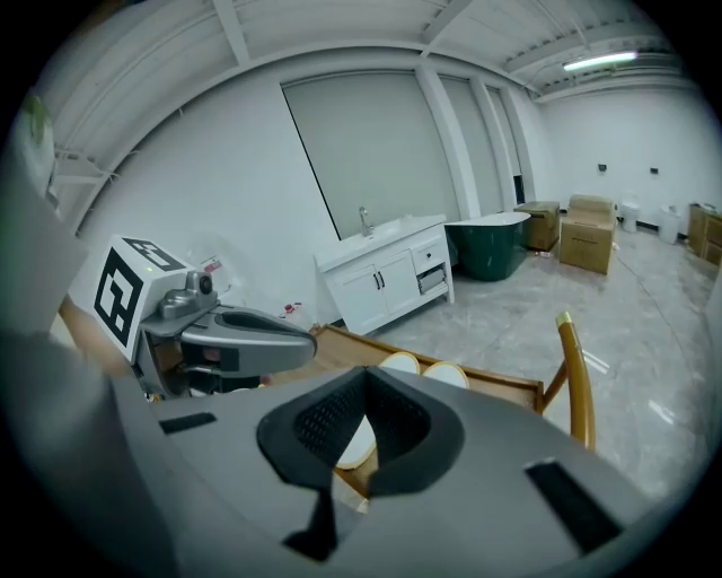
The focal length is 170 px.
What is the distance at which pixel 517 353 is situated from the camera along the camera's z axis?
0.794 m

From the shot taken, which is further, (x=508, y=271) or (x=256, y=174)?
(x=508, y=271)

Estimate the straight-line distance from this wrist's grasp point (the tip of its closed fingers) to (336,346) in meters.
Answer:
0.430

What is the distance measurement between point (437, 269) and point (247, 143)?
193.1cm

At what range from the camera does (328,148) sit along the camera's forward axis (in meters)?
1.290

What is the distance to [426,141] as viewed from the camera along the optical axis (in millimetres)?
1516

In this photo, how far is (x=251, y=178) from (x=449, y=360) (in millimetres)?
2034

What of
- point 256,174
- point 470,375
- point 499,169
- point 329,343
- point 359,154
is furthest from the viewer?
point 499,169

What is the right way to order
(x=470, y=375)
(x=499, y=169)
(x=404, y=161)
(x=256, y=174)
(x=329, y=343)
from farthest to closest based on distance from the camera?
(x=499, y=169) > (x=404, y=161) > (x=256, y=174) > (x=329, y=343) > (x=470, y=375)

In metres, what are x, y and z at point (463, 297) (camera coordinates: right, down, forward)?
(0.915, 0.123, 1.466)

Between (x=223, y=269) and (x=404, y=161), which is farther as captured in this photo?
(x=404, y=161)

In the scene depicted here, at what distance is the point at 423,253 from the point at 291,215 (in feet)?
3.670

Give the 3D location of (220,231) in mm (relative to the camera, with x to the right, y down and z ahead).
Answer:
(-1241, -448, 1152)

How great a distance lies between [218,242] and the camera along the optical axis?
1.167 metres

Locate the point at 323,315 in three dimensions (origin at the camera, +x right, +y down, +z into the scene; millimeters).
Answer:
(-422, 308, 1634)

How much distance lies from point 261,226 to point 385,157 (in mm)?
1342

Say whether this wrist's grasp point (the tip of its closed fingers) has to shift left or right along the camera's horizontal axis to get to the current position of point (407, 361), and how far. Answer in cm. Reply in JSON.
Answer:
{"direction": "right", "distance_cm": 10.3}

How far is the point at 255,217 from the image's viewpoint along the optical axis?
4.003ft

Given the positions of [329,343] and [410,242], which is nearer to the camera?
[329,343]

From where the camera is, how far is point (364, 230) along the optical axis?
1446 millimetres

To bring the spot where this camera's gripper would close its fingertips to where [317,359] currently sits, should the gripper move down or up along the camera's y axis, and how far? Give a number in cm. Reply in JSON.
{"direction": "down", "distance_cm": 17.3}

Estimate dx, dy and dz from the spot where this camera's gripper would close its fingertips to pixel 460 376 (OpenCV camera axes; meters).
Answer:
(0.191, 0.126, 0.174)

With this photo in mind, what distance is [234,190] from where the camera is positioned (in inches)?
43.08

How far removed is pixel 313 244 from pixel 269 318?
1381 millimetres

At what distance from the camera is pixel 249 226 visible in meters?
1.226

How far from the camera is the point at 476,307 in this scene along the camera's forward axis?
1281 millimetres

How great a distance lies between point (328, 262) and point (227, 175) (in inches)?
47.70
